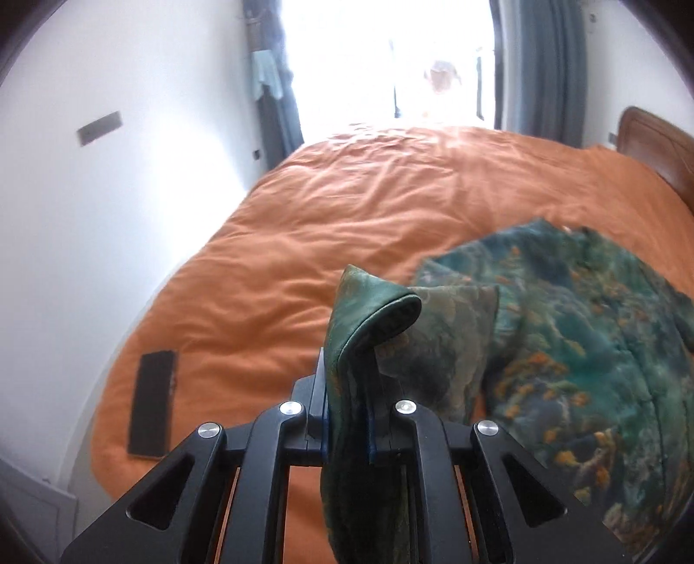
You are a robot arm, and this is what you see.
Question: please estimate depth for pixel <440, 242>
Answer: I'd say 0.40 metres.

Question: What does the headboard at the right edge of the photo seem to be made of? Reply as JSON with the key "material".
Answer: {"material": "wood"}

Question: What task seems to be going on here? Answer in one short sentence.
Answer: The gripper seems to be handling part of a patterned garment, perhaps to fold it.

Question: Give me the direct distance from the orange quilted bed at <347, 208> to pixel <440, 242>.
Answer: Estimated: 0.20 metres.

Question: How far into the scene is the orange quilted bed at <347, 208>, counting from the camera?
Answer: Roughly 0.50 metres from the viewpoint.

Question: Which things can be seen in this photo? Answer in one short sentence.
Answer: A bed with an orange cover, a patterned garment, a dark phone-like rectangle, curtains, a bright window, white walls and a black gripper are in view.

